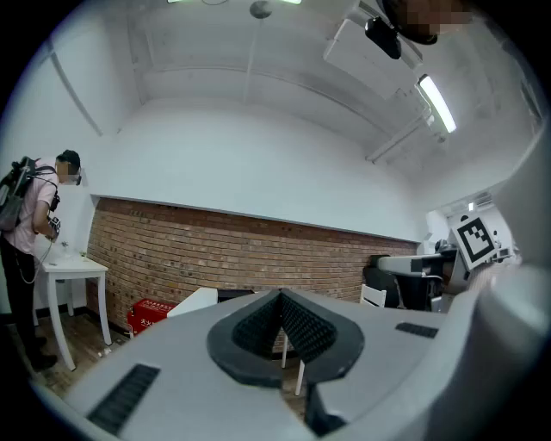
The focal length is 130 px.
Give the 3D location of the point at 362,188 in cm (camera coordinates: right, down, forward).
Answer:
(118.5, -47.4, 160.0)

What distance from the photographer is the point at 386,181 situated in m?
1.885

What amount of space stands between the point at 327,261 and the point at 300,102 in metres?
2.115

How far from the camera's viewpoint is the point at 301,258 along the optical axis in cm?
125.7

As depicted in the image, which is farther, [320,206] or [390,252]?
[390,252]

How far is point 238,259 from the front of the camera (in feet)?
3.619

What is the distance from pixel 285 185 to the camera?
125.1 centimetres

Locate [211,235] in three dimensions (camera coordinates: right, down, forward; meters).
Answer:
(-0.593, 0.122, 1.089)

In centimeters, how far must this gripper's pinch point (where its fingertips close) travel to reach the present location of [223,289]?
86.9

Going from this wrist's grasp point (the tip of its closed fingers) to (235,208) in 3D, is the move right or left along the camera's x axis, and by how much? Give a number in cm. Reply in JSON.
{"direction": "left", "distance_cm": 36.3}

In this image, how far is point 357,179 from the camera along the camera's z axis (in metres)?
1.617

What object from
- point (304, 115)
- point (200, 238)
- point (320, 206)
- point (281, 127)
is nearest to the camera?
point (200, 238)

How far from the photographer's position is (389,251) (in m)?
1.668

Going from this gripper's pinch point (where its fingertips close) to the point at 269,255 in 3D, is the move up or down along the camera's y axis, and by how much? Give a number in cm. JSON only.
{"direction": "down", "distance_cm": 25.9}

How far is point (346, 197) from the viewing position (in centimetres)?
145.4

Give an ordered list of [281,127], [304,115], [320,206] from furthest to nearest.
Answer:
[304,115] > [281,127] > [320,206]

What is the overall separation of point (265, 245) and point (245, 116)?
5.223 ft

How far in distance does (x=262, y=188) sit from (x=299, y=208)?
39.9cm

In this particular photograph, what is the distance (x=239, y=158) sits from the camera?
119.4 cm

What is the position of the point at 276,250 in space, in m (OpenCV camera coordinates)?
(-0.005, 0.269, 1.214)

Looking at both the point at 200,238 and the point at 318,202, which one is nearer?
the point at 200,238

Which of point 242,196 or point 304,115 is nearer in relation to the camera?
point 242,196

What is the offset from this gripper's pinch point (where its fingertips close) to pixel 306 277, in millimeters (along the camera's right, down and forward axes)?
(287, 506, 1111)

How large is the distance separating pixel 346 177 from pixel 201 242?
1845 millimetres

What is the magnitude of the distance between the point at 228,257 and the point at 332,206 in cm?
117.8

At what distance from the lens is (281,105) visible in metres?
1.486

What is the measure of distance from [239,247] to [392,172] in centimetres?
313.1
